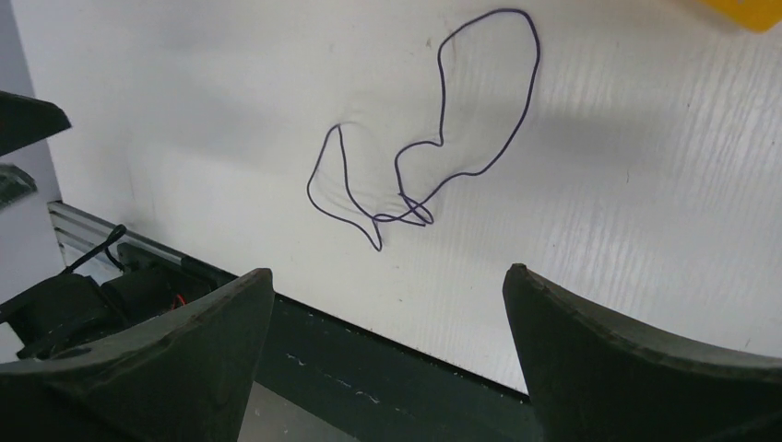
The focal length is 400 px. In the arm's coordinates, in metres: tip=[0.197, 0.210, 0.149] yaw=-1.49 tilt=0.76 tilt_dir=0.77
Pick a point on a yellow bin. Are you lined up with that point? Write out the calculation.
Yellow bin: pixel (756, 18)
Going straight down, the gripper lands at: (491, 192)
Offset right in the image ≈ 0.111 m
Offset up in the image ≈ 0.093 m
Image right, in the arm's axes = (cos(yaw), sin(yaw)) = (cos(-1.49), sin(-1.49)) = (0.081, -0.997)
Image up, in the arm's axes = (-sin(yaw), cos(yaw)) = (0.997, 0.081)
Move = offset right × image right + offset up × image up = 0.111 × (0.081, -0.997) + 0.093 × (0.997, 0.081) = (0.102, -0.103) m
Goal = tip + move = (0.197, 0.210) + (0.102, -0.103) = (0.299, 0.107) m
Distance to move = √(0.102² + (-0.103)²) = 0.145 m
Lined up (within 0.02 m)? 0.145 ≥ 0.02, so no
